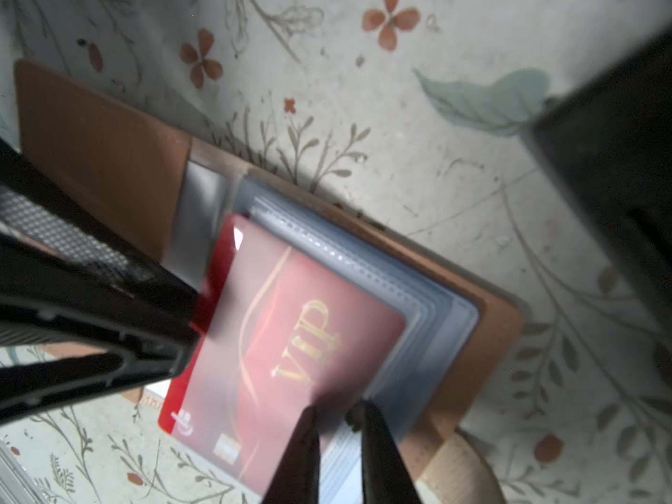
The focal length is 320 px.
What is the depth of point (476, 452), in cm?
9.4
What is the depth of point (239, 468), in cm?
10.8
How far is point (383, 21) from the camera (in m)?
0.075
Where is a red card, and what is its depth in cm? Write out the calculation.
Pixel: (299, 339)
Edge pixels: (194, 320), (344, 413)
Size in the image = √((344 − 194)² + (413 − 320)²) = 176 px
Real size ≈ 5.3 cm
Depth = focal length × real size ÷ size in the image = 320 × 5.3 ÷ 176 = 9.6 cm
